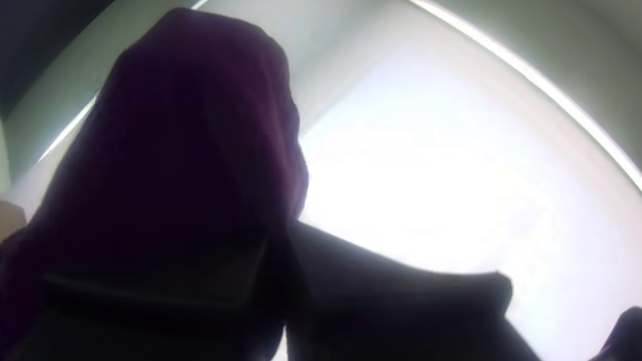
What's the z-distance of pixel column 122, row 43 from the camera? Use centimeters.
Roughly 104.3 cm.
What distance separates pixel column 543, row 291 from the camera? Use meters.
It's roughly 0.577 m from the lens.
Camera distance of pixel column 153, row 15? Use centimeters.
Somewhere near 106.6 cm.
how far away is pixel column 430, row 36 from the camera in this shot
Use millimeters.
The depth is 826 mm.
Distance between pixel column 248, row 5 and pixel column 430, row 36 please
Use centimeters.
Approximately 61.6 cm.
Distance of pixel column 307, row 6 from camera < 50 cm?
No.
